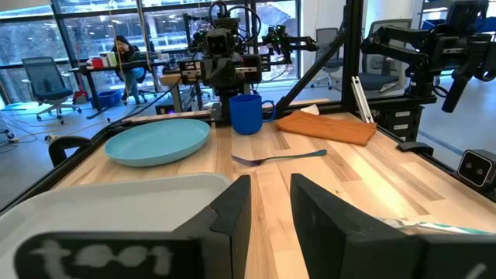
The approach depth from the fingertips to the fork at pixel [252, 163] is about 15.2 inches.
